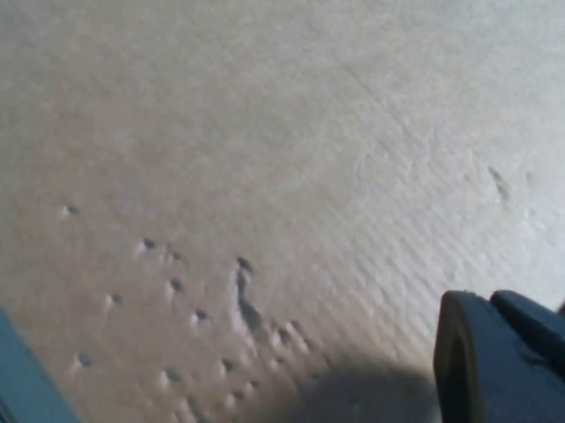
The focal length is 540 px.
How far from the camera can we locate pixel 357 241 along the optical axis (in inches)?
5.57

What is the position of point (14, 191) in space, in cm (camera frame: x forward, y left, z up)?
(12.0, 5.9, 0.6)

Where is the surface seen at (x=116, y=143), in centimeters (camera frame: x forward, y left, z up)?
(13.5, 4.1, 1.8)

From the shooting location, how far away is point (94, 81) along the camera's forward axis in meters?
0.143

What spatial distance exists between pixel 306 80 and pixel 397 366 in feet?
0.297

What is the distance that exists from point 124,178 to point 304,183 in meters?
0.047

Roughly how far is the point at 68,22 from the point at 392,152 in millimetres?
100

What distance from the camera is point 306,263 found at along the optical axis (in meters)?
0.133

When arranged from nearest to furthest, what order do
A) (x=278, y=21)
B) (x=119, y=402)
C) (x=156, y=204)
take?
(x=119, y=402) → (x=156, y=204) → (x=278, y=21)

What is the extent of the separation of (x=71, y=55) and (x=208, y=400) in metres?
0.098

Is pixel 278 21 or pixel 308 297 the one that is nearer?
pixel 308 297

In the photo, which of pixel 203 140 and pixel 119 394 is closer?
pixel 119 394

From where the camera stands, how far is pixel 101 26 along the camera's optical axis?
0.154m

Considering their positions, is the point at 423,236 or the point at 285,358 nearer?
the point at 285,358

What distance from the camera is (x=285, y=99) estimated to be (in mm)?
161

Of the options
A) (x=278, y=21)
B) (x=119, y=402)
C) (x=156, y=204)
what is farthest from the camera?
(x=278, y=21)

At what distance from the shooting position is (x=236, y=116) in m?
0.151

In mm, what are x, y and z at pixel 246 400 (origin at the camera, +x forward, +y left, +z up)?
(112, 7, -38)

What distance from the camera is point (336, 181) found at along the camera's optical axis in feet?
0.493

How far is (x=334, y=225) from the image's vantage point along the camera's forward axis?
142 mm

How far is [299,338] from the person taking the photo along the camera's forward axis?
122 millimetres

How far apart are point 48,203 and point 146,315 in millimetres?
34

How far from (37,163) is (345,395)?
0.088 metres
